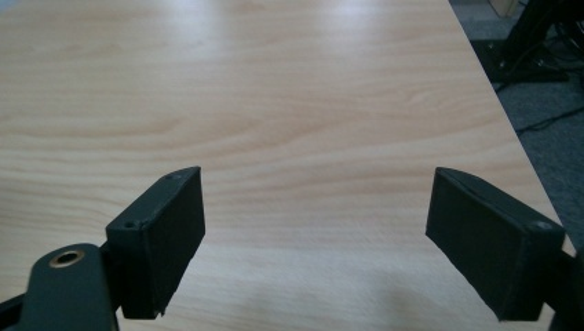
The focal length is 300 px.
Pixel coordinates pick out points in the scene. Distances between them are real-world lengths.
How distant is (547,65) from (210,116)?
162.8 centimetres

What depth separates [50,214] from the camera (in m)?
0.161

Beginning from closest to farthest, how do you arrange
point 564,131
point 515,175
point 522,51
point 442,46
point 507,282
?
1. point 507,282
2. point 515,175
3. point 442,46
4. point 564,131
5. point 522,51

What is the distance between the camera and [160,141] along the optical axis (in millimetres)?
188

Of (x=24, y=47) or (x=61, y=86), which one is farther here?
(x=24, y=47)

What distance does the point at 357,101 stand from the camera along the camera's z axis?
0.640 ft

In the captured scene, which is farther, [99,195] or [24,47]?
[24,47]

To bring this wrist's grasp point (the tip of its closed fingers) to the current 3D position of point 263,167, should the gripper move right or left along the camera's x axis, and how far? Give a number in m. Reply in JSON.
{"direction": "left", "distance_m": 0.024}

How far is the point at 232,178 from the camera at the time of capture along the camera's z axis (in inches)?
6.51

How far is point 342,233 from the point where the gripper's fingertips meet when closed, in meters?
0.040

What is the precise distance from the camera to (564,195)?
0.917 m

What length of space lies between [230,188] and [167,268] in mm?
90

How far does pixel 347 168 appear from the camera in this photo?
162 mm

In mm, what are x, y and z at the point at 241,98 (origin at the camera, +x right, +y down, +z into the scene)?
(-34, -46, 207)

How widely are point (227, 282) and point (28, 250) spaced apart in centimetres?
10.6

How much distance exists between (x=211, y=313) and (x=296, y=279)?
0.124 ft

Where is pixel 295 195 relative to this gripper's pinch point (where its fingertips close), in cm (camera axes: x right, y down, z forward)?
(-0.7, 0.9, 4.3)

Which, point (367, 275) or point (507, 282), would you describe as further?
point (367, 275)

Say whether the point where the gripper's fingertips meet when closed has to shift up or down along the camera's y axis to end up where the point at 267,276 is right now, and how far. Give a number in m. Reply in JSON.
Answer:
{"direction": "down", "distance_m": 0.042}

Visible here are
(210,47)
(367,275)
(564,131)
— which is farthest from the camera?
(564,131)

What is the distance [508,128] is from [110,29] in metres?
0.343

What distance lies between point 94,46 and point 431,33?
0.966ft

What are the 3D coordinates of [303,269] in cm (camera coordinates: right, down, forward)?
(0.5, 4.6, 13.1)

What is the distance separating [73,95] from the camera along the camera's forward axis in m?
0.226

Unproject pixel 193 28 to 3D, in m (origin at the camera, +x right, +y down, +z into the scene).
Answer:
(-0.091, -0.127, 0.277)

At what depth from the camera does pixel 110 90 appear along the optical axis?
226 millimetres

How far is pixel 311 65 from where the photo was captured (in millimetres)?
224
